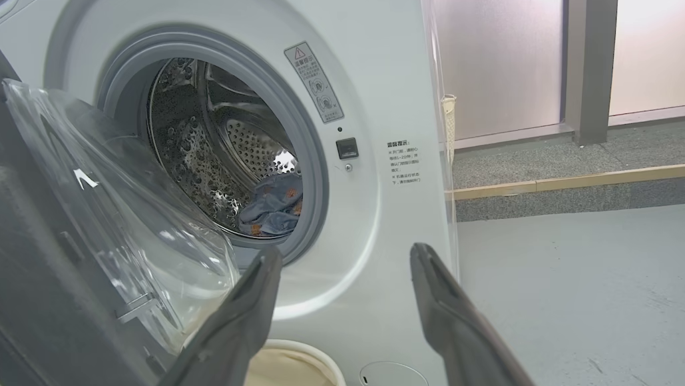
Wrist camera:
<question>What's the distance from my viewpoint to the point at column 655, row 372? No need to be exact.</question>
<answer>51 centimetres from the camera.</answer>
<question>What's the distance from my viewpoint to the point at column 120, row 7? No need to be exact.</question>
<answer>37 centimetres from the camera.</answer>
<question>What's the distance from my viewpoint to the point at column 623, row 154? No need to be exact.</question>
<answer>96 centimetres from the camera.</answer>
